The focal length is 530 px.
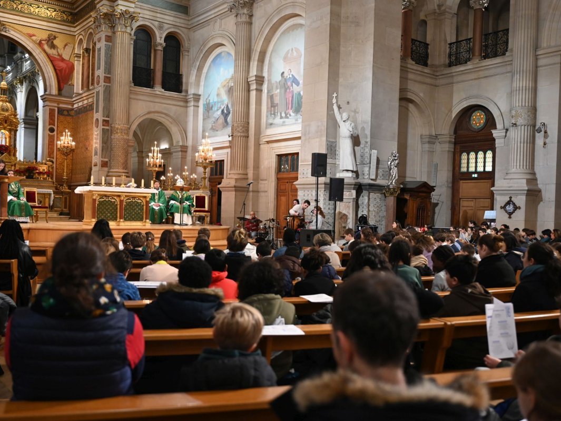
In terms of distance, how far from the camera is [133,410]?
6.36 feet

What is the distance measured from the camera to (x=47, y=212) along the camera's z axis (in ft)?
55.2

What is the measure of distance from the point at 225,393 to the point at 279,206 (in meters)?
17.9

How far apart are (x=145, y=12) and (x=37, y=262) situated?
51.6 ft

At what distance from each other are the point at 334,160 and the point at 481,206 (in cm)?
683

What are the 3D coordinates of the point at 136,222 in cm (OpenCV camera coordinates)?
(-399, 32, 1469)

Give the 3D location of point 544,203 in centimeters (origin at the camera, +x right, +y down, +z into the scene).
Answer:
(835, -23, 1667)

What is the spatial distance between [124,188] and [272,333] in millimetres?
12293

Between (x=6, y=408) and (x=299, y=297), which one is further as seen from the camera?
(x=299, y=297)

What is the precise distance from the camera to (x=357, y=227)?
15.3 m

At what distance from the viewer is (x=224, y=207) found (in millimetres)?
20617

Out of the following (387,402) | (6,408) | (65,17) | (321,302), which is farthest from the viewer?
(65,17)

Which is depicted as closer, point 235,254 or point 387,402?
point 387,402

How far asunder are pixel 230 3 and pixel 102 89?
6099 mm

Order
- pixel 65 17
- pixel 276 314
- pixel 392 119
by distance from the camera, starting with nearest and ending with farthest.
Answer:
pixel 276 314, pixel 392 119, pixel 65 17

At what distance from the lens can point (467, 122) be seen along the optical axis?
20006mm

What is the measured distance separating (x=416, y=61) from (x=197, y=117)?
986 cm

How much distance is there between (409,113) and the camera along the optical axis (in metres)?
20.2

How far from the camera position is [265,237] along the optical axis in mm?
17689

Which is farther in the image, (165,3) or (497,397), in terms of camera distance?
(165,3)

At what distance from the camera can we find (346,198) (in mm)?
15415

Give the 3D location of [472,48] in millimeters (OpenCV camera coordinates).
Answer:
(7144, -6045, 19678)

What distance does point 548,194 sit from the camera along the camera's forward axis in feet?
54.5
